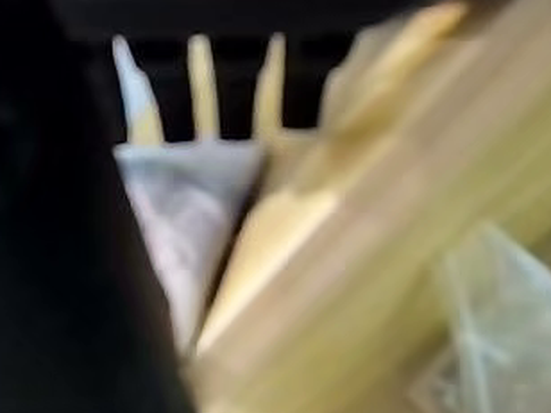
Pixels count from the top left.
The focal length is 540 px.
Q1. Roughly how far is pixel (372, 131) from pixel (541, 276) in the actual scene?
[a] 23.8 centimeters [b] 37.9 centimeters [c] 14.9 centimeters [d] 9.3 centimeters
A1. [a] 23.8 centimeters

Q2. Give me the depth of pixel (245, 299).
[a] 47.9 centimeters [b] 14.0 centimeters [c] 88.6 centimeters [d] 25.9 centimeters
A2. [b] 14.0 centimeters

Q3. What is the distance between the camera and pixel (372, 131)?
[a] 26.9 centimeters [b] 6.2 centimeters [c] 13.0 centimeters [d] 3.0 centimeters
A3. [c] 13.0 centimeters

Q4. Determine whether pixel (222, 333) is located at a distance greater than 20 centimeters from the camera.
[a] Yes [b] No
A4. [b] No

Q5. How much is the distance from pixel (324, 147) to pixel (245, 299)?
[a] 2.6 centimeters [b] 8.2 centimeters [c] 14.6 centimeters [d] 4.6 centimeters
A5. [d] 4.6 centimeters

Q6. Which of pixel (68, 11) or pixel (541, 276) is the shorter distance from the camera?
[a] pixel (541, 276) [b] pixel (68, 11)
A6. [b] pixel (68, 11)

